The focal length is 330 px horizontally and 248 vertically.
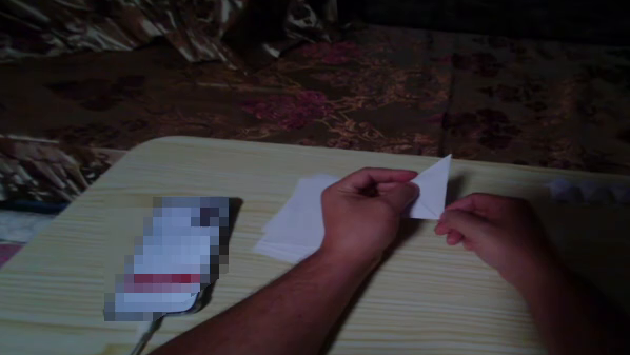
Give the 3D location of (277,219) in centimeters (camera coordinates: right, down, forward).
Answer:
(-3.8, 6.3, 38.3)

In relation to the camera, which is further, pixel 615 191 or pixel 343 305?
pixel 615 191

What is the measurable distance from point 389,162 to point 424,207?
15.3 centimetres

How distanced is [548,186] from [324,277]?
0.312 meters

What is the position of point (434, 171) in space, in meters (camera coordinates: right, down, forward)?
(0.112, -0.008, 0.301)

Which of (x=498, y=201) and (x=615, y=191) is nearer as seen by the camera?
(x=498, y=201)

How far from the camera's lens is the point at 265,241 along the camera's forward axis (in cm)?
36.0

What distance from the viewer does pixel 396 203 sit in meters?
0.278

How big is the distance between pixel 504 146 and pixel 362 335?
0.651 metres

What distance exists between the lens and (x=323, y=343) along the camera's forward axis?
0.821 ft

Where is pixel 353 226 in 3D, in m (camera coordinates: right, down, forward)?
(0.032, 0.053, 0.270)

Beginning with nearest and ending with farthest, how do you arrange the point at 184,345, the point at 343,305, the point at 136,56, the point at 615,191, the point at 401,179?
the point at 184,345
the point at 343,305
the point at 401,179
the point at 615,191
the point at 136,56

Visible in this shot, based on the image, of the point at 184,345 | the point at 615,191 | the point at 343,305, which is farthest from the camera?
the point at 615,191

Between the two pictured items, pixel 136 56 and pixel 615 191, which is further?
pixel 136 56

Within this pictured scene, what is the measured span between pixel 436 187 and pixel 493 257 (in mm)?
100

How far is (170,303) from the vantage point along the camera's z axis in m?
0.309

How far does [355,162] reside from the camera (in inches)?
17.77

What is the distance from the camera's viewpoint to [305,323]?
9.26 inches

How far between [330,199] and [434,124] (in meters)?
0.598

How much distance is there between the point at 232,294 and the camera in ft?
1.043

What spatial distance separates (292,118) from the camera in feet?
2.773

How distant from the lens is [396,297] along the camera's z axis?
0.939 ft

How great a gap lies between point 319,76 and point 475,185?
76.4 centimetres
